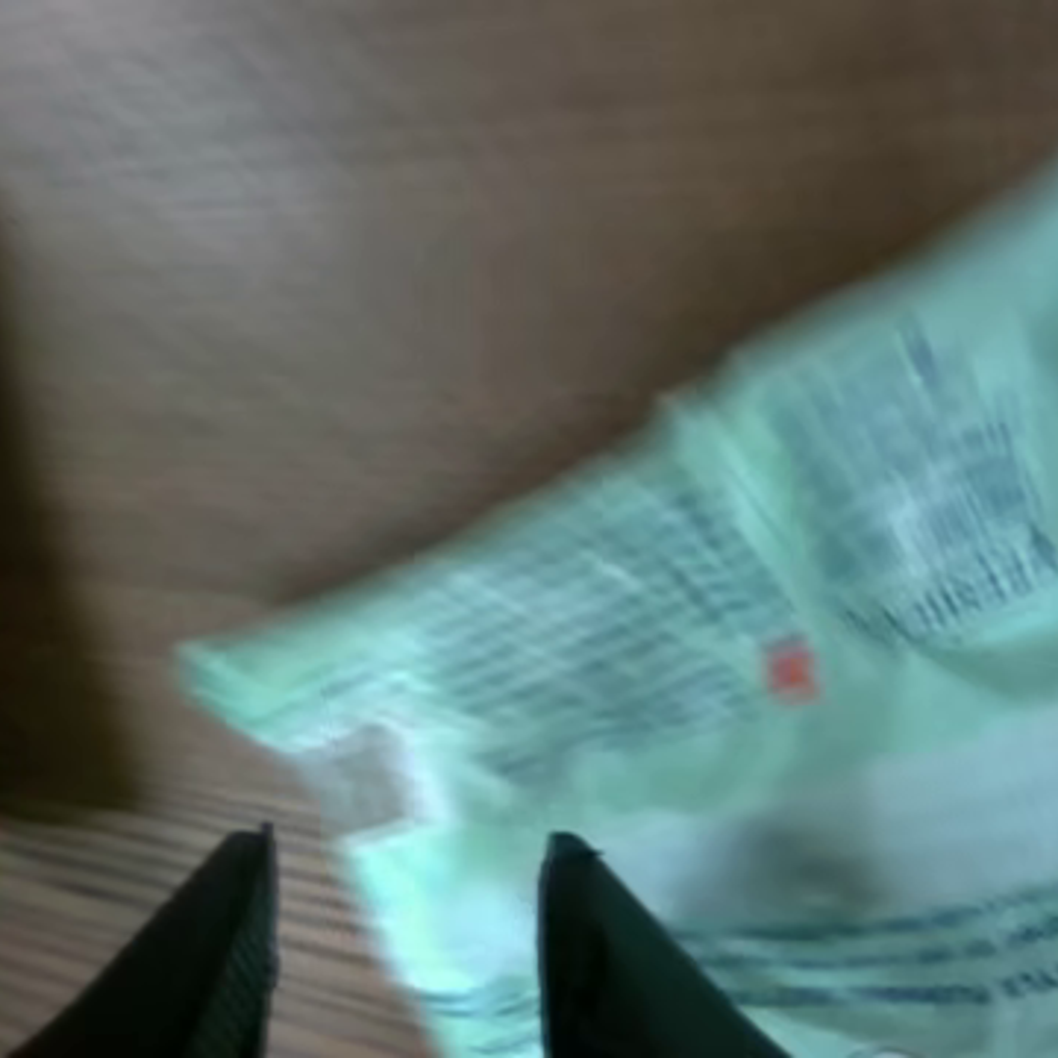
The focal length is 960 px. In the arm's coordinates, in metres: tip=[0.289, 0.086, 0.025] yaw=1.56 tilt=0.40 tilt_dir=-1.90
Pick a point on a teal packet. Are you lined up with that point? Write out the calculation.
Teal packet: pixel (789, 659)
Going straight down, the gripper lands at: (513, 701)
Error right in the picture ≈ 0.033 m
Error up in the picture ≈ 0.013 m
Picture right, in the arm's axes = (cos(yaw), sin(yaw)) = (cos(1.56), sin(1.56)) = (0.011, 1.000)
Picture up, in the arm's axes = (-sin(yaw), cos(yaw)) = (-1.000, 0.011)
Move = error right * picture right + error up * picture up = 0.033 * (0.011, 1.000) + 0.013 * (-1.000, 0.011) = (-0.013, 0.033) m
Goal = tip + move = (0.289, 0.086) + (-0.013, 0.033) = (0.276, 0.119) m
Distance to move = sqrt((-0.013)^2 + 0.033^2) = 0.035 m
Lined up (within 0.02 m)? 0.035 >= 0.02, so no
